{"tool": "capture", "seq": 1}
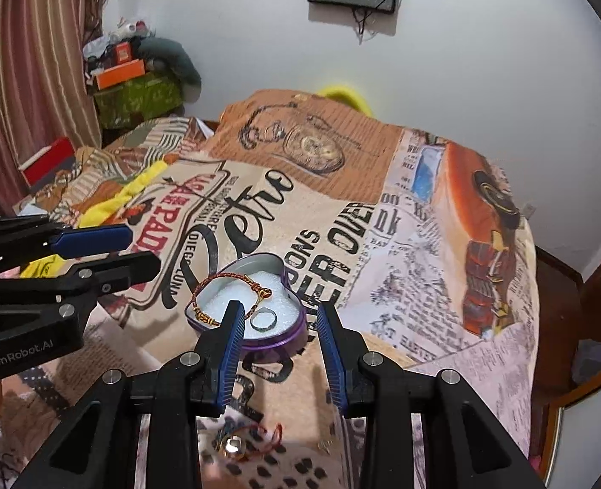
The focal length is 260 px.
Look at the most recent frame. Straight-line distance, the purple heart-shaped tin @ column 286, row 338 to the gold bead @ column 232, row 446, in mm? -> about 92 mm
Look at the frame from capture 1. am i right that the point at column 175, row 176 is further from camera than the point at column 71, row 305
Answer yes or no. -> yes
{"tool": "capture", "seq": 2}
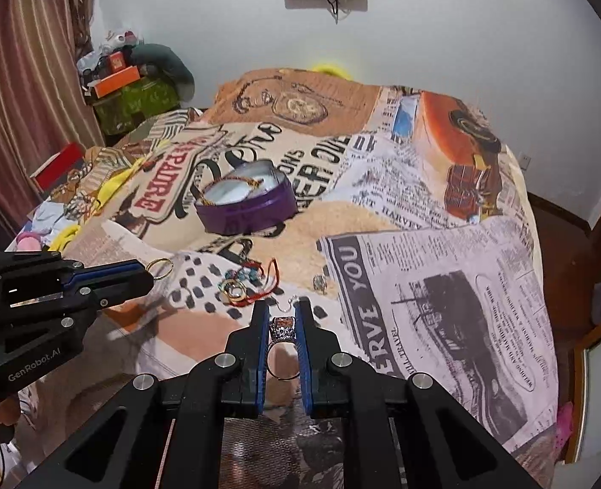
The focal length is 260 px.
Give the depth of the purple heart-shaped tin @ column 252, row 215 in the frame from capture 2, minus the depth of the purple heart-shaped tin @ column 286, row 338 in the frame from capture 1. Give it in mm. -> 49 mm
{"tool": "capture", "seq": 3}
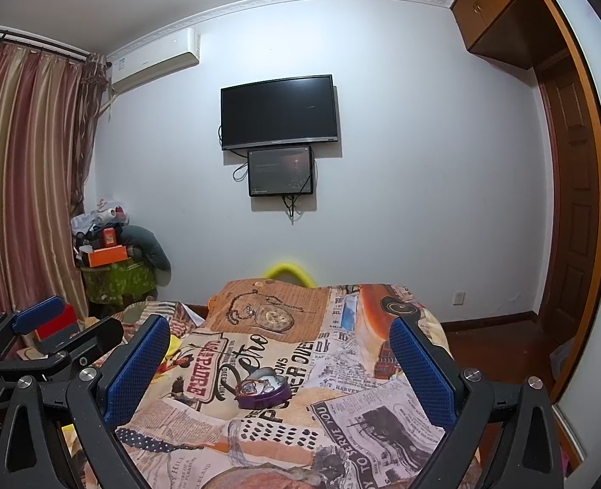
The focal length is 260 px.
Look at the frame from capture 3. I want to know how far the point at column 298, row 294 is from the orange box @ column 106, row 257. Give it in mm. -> about 1275 mm
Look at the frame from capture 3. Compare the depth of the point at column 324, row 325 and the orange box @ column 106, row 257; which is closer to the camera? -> the point at column 324, row 325
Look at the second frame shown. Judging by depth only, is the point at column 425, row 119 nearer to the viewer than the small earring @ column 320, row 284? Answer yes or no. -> no
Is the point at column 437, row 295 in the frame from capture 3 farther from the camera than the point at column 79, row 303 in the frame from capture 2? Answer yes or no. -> yes
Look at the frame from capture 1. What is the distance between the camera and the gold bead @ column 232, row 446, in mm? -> about 139 mm
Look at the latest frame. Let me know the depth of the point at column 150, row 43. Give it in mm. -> about 1462 mm
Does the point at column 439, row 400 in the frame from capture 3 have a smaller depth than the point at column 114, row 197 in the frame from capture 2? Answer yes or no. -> yes
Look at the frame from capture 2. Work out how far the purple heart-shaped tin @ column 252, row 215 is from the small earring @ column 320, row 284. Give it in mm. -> about 88 mm
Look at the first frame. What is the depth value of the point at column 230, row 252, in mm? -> about 284 mm
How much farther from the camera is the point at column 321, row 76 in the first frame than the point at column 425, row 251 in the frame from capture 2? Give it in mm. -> 890 mm
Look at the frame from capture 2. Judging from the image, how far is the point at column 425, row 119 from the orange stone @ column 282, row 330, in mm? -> about 631 mm
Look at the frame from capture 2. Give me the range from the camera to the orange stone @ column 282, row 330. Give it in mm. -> about 128 mm
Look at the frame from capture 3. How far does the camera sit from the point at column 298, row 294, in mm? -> about 1006 mm
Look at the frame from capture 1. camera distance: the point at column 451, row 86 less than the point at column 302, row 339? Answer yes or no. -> no
